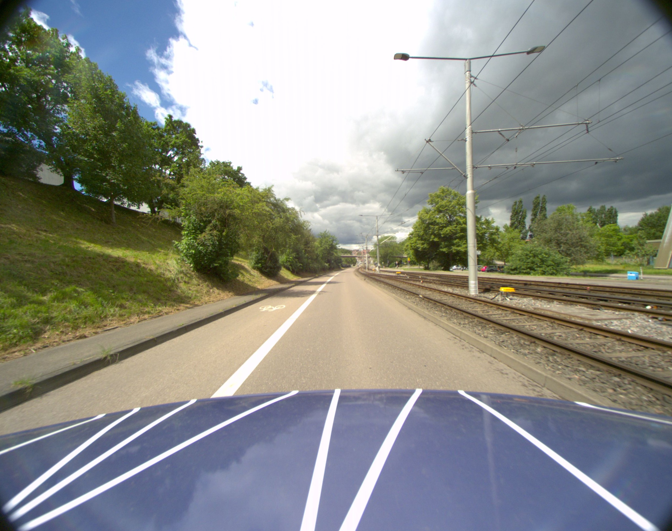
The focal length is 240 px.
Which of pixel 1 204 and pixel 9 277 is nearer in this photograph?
pixel 9 277

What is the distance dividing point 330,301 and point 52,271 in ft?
30.6

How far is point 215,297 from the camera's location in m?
11.3

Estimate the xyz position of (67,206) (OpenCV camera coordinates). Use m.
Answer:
(-16.41, -3.57, 14.93)

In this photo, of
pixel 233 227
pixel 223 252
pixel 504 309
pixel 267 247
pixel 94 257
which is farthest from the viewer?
pixel 267 247

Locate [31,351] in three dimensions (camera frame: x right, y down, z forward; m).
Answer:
(-5.65, 1.61, 4.50)

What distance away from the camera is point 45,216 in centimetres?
1205

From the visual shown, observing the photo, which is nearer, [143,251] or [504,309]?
[504,309]

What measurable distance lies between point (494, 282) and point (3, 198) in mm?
27257

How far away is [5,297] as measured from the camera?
5238mm

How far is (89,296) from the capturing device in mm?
6711

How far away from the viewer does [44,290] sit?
6.01m

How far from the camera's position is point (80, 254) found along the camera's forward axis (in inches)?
347

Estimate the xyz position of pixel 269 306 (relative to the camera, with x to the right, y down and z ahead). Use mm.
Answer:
(-2923, 1817, 10593)

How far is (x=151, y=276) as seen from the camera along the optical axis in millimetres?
9652

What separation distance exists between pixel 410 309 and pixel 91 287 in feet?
32.2

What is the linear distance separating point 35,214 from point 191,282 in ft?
27.7

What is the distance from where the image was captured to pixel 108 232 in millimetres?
14255

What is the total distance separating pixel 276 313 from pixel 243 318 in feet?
3.94

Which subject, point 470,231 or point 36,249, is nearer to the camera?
point 36,249

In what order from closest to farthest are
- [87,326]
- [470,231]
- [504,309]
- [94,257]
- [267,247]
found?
1. [87,326]
2. [504,309]
3. [94,257]
4. [470,231]
5. [267,247]

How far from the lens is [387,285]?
18.6 m

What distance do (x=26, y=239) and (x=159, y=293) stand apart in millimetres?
4831
